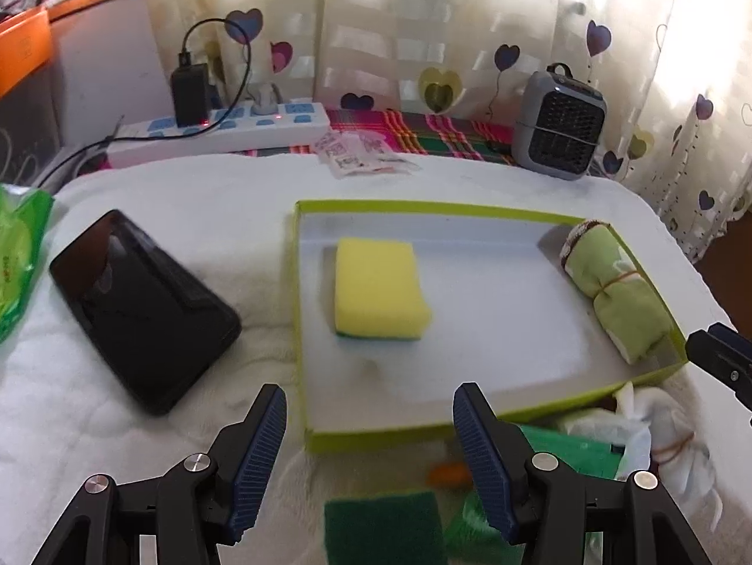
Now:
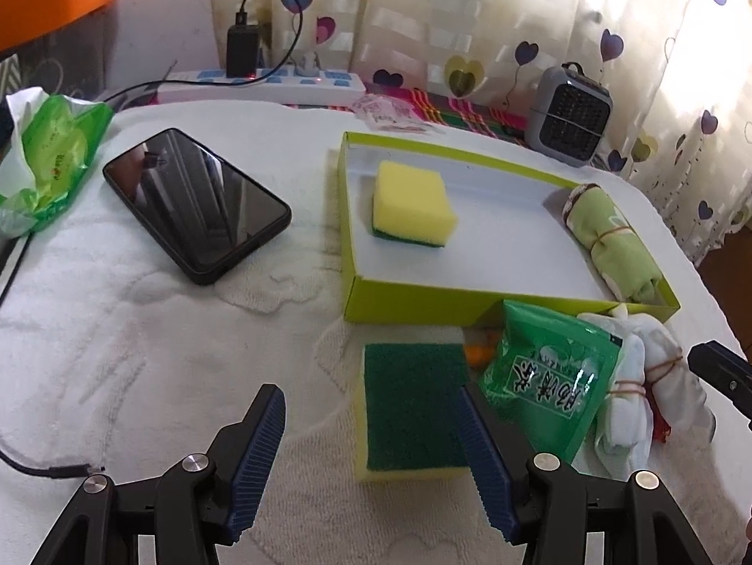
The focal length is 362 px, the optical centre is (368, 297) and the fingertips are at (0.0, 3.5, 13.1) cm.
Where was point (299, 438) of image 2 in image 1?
out of view
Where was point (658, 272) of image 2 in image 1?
[670, 322]
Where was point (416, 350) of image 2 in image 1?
[379, 507]
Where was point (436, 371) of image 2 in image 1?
[402, 529]
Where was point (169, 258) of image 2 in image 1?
[120, 384]
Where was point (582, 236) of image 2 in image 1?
[583, 284]
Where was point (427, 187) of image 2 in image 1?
[396, 270]
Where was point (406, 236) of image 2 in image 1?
[375, 335]
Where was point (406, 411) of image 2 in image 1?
out of view
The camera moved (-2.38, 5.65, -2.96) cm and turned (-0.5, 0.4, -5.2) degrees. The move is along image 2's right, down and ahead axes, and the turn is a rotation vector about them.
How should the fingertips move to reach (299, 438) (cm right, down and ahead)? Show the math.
Same point in image 1: out of view, so can't triangulate
Depth by eye ≈ 14.8 cm
Right of the camera ≈ -3.0 cm
Down from the camera ≈ 6.2 cm
From the fingertips = (right, down, depth) - fingertips = (-3.0, 6.2, 14.8) - (0.0, 3.5, 13.1) = (-3.0, 2.7, 1.7) cm
Between the fingers? no
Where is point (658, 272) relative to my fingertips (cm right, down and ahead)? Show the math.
Same point in image 1: (670, 322)
Lens distortion: too large to triangulate
Depth by eye ≈ 22.6 cm
Right of the camera ≈ 23.8 cm
Down from the camera ≈ -2.1 cm
From the fingertips = (right, down, depth) - fingertips = (23.8, -2.1, 22.6) - (0.0, 3.5, 13.1) = (23.8, -5.6, 9.5) cm
Between the fingers? no
